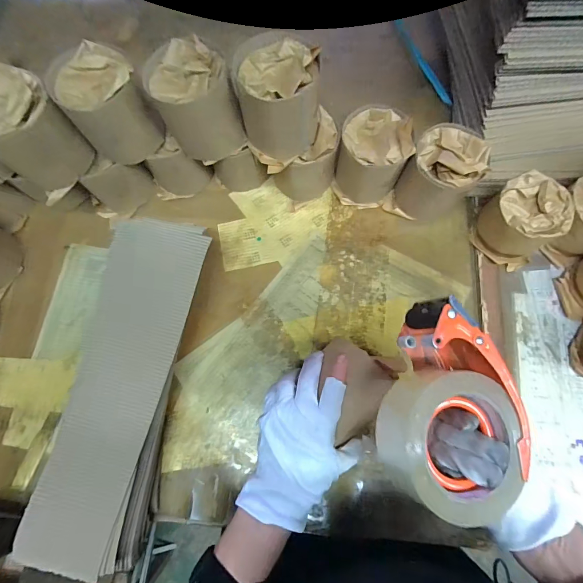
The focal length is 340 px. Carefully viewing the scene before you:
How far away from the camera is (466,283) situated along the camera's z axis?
505 mm

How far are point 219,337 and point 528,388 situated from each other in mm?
434

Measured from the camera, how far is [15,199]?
50.2 centimetres

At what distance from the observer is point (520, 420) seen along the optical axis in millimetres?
278

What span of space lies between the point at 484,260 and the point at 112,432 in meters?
0.564

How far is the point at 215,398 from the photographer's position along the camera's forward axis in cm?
46.9

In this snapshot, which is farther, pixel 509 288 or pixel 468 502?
pixel 509 288

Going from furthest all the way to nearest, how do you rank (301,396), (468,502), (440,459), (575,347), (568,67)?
(575,347)
(568,67)
(301,396)
(440,459)
(468,502)

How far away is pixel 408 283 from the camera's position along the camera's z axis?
50.2cm

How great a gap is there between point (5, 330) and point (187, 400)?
0.998 ft

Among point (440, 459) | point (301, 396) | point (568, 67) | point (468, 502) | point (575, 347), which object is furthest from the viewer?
point (575, 347)

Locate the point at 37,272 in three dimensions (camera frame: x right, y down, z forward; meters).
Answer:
(-0.391, -0.029, 0.522)

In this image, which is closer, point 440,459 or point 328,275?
point 440,459

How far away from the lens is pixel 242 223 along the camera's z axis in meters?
0.538

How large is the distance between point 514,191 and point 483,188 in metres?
0.076

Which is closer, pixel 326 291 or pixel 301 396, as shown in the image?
pixel 301 396

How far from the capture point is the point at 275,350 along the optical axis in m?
0.479

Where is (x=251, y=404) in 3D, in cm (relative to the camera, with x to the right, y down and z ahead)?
(-5.4, 15.5, 46.5)

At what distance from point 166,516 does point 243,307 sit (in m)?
0.291

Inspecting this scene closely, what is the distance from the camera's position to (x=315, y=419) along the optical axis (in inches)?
13.52

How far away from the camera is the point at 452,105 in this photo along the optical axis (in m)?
0.564

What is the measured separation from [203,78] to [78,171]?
208mm

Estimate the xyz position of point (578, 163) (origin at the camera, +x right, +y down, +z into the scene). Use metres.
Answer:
(0.459, -0.205, 0.543)
